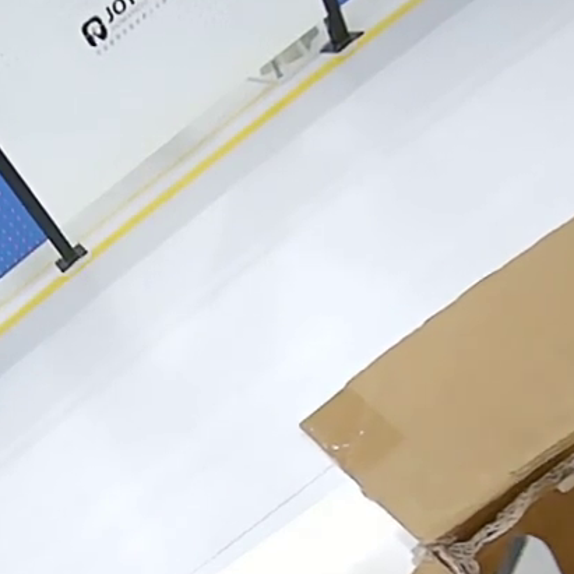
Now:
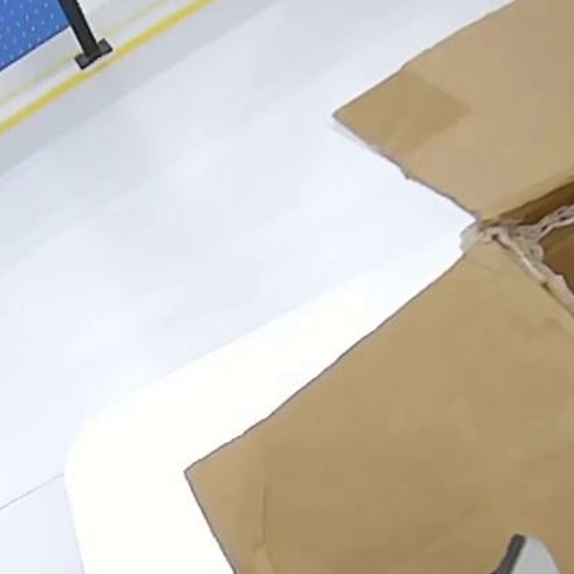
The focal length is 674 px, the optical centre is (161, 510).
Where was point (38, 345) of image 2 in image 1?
[54, 529]
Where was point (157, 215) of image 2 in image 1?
[146, 395]
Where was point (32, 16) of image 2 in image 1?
[15, 236]
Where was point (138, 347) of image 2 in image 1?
[147, 520]
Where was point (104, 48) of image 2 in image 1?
[80, 251]
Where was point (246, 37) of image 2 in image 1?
[202, 226]
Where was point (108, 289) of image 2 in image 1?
[111, 469]
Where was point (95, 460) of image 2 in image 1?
out of view
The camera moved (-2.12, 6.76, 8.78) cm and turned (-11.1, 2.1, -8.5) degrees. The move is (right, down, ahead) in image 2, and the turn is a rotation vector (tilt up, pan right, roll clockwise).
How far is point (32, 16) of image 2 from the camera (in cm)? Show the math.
In image 1: (15, 236)
Lens distortion: too large to triangulate
Depth ≈ 228.5 cm
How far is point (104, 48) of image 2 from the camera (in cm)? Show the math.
In image 1: (80, 251)
Lens distortion: too large to triangulate
Depth ≈ 236.0 cm
